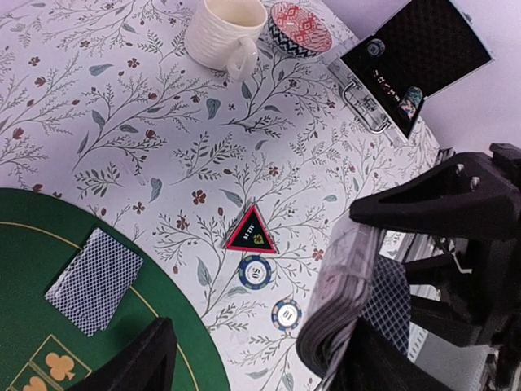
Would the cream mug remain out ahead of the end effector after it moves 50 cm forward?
nope
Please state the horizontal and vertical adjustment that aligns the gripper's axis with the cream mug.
4.4 cm to the left / 13.4 cm up
